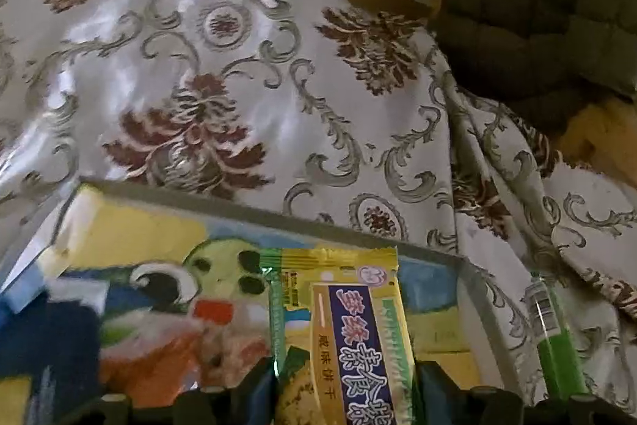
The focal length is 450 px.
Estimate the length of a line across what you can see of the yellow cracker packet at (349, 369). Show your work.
Physical span ~ 4.4 cm
Edges: (278, 375), (413, 364)
Apparent span = sqrt((413 - 278)**2 + (375 - 364)**2) = 135 px
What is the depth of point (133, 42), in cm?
39.8
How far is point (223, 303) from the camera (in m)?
0.31
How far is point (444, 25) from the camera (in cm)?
71.8
